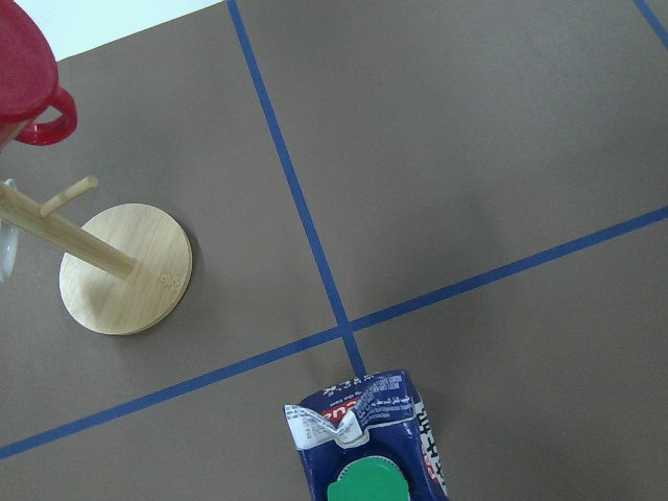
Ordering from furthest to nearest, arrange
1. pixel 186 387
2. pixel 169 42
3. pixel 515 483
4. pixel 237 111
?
pixel 169 42 → pixel 237 111 → pixel 186 387 → pixel 515 483

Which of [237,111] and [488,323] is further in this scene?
[237,111]

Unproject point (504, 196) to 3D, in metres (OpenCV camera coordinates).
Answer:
(0.158, -0.053, 0.452)

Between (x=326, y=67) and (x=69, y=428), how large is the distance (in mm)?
427

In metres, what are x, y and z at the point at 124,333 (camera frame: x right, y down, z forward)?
(-0.189, 0.072, 0.438)

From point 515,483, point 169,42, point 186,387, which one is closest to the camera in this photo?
point 515,483

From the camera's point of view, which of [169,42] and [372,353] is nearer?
[372,353]

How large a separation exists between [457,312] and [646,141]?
24.4 cm

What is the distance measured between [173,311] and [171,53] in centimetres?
29.2

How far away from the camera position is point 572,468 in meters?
0.381

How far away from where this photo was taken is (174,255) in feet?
1.494

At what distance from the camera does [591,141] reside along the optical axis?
0.459m

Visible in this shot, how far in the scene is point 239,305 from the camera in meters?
0.447

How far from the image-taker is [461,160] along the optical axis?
0.467 meters

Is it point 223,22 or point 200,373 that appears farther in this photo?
point 223,22

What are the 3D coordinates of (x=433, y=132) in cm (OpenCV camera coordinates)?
(9.8, -12.0, 47.9)

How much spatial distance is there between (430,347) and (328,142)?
223mm

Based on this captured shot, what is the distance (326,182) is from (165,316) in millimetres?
197

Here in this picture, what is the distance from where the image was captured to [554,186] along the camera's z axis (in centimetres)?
45.0

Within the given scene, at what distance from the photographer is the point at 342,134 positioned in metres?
0.488

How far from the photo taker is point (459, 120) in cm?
47.9

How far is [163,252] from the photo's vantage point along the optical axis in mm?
457

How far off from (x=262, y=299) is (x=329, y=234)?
8.7 cm
